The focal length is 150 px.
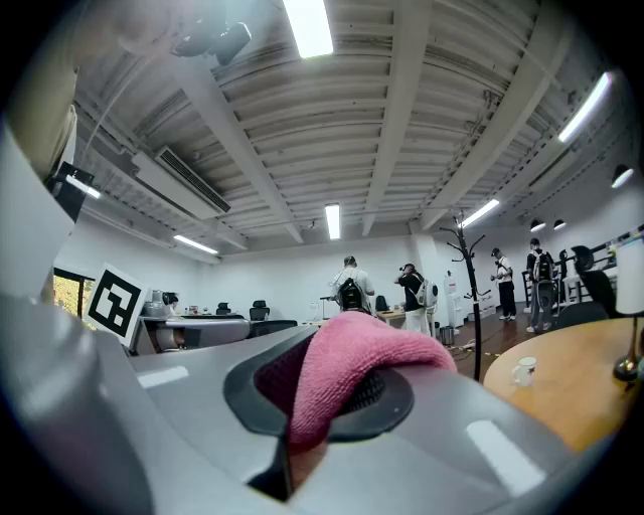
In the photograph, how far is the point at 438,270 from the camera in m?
3.210

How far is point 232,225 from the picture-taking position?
129.14 inches

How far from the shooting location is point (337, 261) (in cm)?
374.1

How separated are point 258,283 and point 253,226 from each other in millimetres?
1479

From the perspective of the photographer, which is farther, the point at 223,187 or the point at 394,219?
the point at 394,219

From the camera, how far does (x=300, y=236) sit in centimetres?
359.3

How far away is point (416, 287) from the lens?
222.8 centimetres

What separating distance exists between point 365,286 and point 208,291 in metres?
4.495

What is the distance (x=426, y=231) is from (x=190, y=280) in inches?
265.11

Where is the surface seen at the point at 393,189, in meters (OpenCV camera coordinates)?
(1.276, -1.140, 2.492)

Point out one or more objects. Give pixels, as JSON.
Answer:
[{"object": "cloth", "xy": [347, 373]}]

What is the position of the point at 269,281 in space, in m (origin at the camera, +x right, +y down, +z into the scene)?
(-1.413, 0.748, 3.774)

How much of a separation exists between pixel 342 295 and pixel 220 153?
231.5 cm

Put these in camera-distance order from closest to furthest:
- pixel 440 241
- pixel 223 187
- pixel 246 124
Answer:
pixel 246 124
pixel 223 187
pixel 440 241

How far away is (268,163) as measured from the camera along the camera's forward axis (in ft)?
5.917

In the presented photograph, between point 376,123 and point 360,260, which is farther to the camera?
point 360,260

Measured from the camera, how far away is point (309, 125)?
1.343m

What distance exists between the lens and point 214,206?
2037 mm
